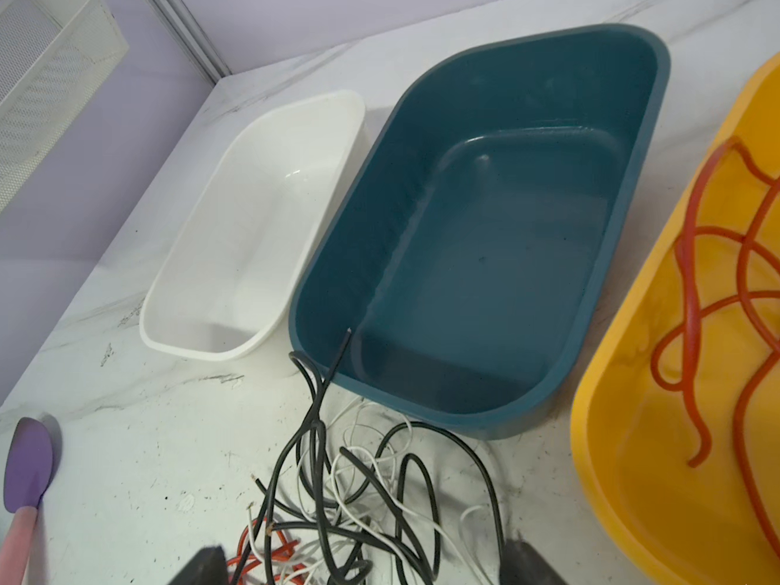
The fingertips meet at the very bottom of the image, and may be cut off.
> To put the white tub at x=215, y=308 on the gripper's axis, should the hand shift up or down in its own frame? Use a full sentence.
For pointing at the white tub at x=215, y=308, the required vertical shift in the gripper's frame is down.
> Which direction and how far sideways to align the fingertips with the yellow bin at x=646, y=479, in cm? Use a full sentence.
Relative to the jaws, the side-to-side position of the yellow bin at x=646, y=479 is 13.4 cm to the right.
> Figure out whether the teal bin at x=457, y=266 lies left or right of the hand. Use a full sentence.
To grasp the teal bin at x=457, y=266, the jaws have to slide right.
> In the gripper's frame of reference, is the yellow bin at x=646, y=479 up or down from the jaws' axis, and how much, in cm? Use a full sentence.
The up/down move of the end effector in its own frame that lines it up with the yellow bin at x=646, y=479 is 4.9 cm down.
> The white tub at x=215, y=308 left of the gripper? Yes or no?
Yes
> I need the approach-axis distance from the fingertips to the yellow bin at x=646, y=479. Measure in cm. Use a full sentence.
Measured along the approach axis, the fingertips are short of the yellow bin at x=646, y=479 by 7.2 cm.
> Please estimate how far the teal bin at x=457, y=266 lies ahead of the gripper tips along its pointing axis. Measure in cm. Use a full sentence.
The remaining forward travel before the fingers are even with the teal bin at x=457, y=266 is 21.0 cm.
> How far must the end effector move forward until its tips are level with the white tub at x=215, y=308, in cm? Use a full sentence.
The along-axis distance from the fingertips to the white tub at x=215, y=308 works out to 29.7 cm.
